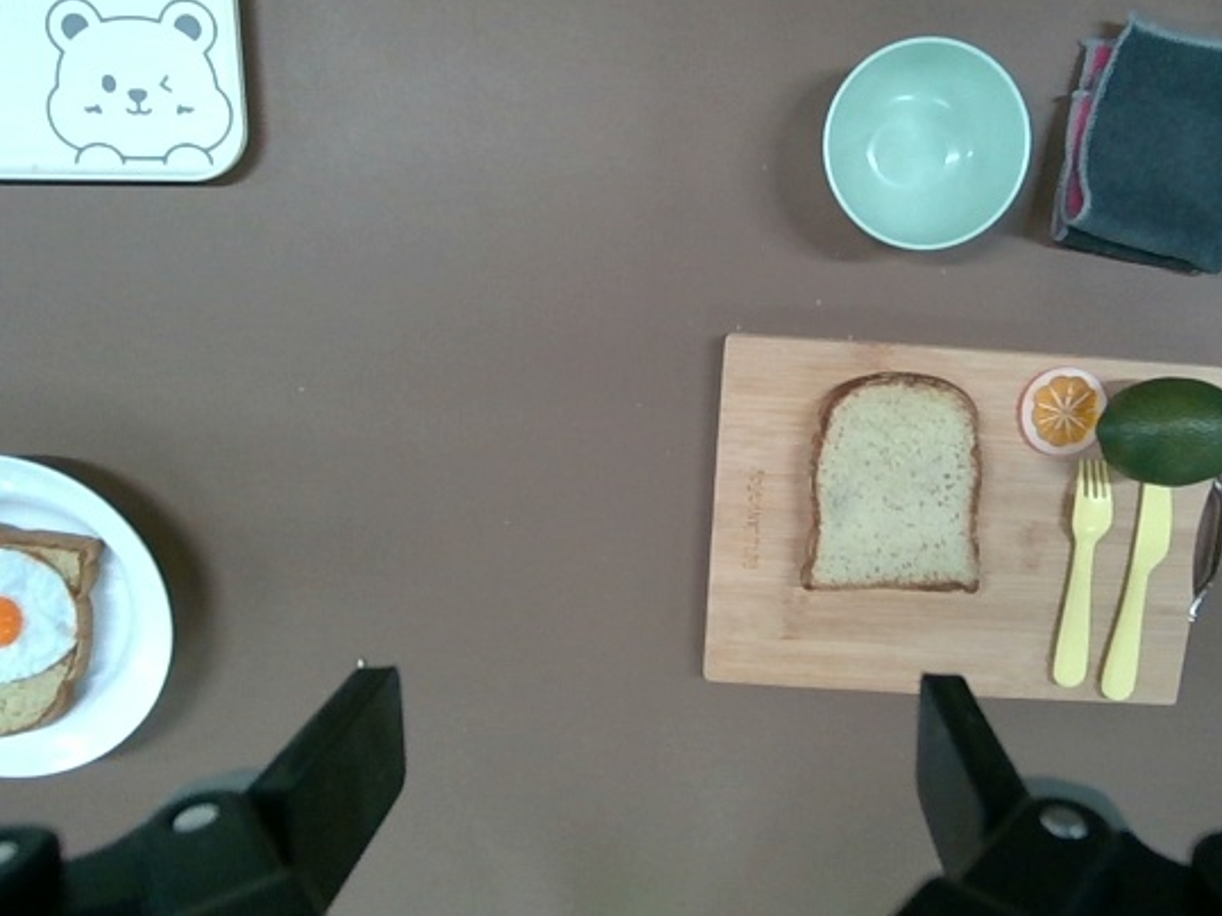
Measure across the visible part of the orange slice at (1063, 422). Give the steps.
Real size ≈ 5.6 cm
Edge pixels: (1063, 368), (1063, 454)
Apparent size = 454 - 368 = 86 px
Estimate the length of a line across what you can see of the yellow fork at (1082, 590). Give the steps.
Real size ≈ 15.8 cm
Edge pixels: (1071, 686), (1098, 461)
Apparent size = √((1098 - 1071)² + (686 - 461)²) = 227 px
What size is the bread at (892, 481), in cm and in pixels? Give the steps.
Real size ≈ 14.5 cm
Edge pixels: (891, 585), (895, 371)
Apparent size = √((895 - 891)² + (585 - 371)²) = 214 px
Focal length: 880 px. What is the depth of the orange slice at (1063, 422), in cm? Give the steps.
Distance = focal length × real size / apparent size = 880 × 5.6 / 86 = 57.3 cm
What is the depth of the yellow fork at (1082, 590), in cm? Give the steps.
Distance = focal length × real size / apparent size = 880 × 15.8 / 227 = 61.3 cm
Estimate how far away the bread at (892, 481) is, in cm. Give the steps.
Distance = focal length × real size / apparent size = 880 × 14.5 / 214 = 59.6 cm
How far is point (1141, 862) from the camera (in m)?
0.103
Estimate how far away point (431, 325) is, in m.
0.577
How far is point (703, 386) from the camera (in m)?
0.584
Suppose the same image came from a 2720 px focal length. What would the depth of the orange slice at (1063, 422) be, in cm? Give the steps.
Distance = focal length × real size / apparent size = 2720 × 5.6 / 86 = 177.1 cm
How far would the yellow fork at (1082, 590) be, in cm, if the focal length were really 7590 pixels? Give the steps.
Distance = focal length × real size / apparent size = 7590 × 15.8 / 227 = 528.3 cm
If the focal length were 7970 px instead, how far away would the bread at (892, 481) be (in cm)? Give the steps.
Distance = focal length × real size / apparent size = 7970 × 14.5 / 214 = 540.0 cm
